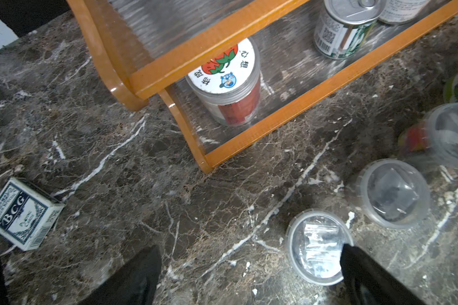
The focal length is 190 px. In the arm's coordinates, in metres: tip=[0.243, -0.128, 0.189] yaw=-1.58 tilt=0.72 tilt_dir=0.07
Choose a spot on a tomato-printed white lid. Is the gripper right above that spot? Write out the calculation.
Tomato-printed white lid: at (219, 77)
Where the gripper would land: (259, 219)
Error right in the image ≈ -0.037 m
Error up in the image ≈ 0.141 m
Image right, in the arm's axes = (cos(yaw), sin(yaw)) = (cos(-1.58), sin(-1.58)) = (-0.009, -1.000)
Image up, in the arm's axes = (-sin(yaw), cos(yaw)) = (1.000, -0.009)
Move = error right · image right + error up · image up = -0.037 · (-0.009, -1.000) + 0.141 · (1.000, -0.009) = (0.141, 0.036) m
Goal = tip + move = (0.243, -0.128) + (0.141, 0.036) = (0.384, -0.092) m
Length of the move = √(0.141² + 0.036²) = 0.146 m
Lined up (within 0.02 m)? 0.146 ≥ 0.02, so no
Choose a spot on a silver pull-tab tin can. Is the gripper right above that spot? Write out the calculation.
Silver pull-tab tin can: at (353, 7)
Where the gripper would land: (259, 219)
Error right in the image ≈ 0.122 m
Error up in the image ≈ 0.239 m
Image right, in the arm's axes = (cos(yaw), sin(yaw)) = (cos(-1.58), sin(-1.58)) = (-0.009, -1.000)
Image up, in the arm's axes = (-sin(yaw), cos(yaw)) = (1.000, -0.009)
Move = error right · image right + error up · image up = 0.122 · (-0.009, -1.000) + 0.239 · (1.000, -0.009) = (0.238, -0.124) m
Goal = tip + move = (0.243, -0.128) + (0.238, -0.124) = (0.481, -0.252) m
Length of the move = √(0.238² + (-0.124)²) = 0.268 m
Lined up (within 0.02 m)? 0.268 ≥ 0.02, so no
